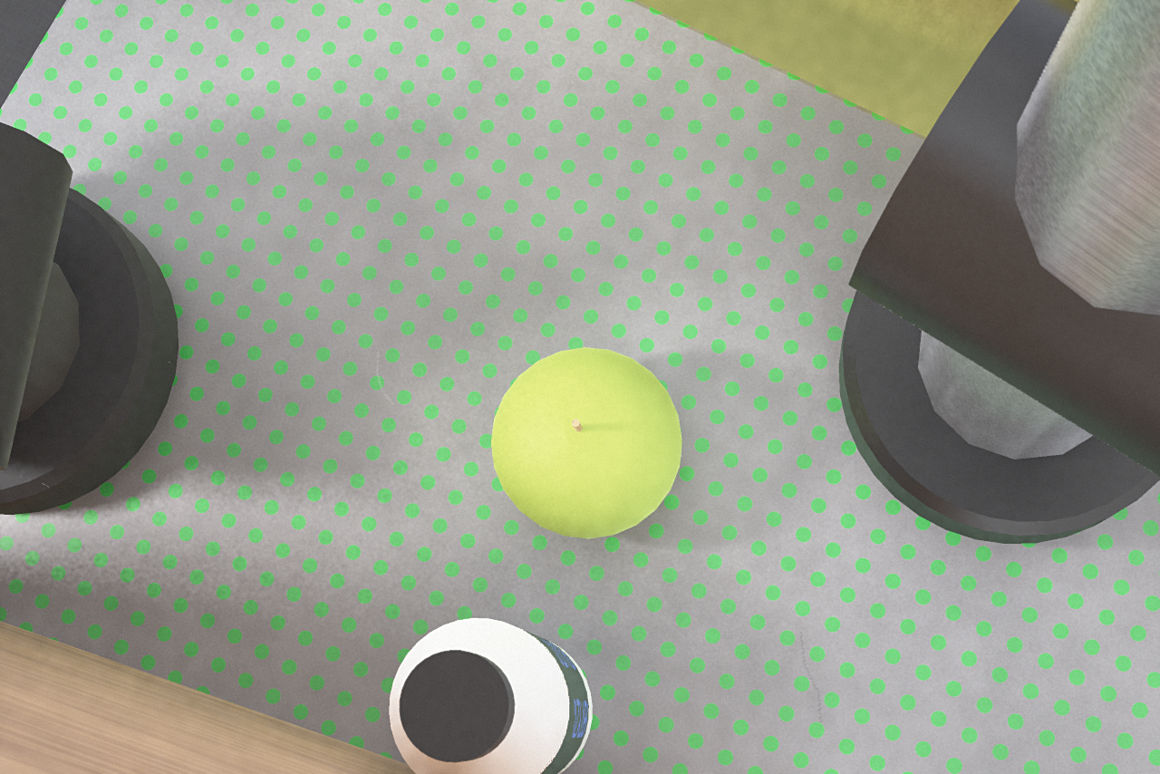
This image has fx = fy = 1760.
The bottle seen at 488,702 is at a depth of 19 inches.
The actual distance between the bottle seen at 488,702 and pixel 640,484 is close to 5 inches.
Relative to the camera, pixel 241,731 sits at a depth of 21 inches.
Measured from the camera, pixel 913,365 is 23 inches away.
The camera is separated from pixel 640,484 by 22 inches.
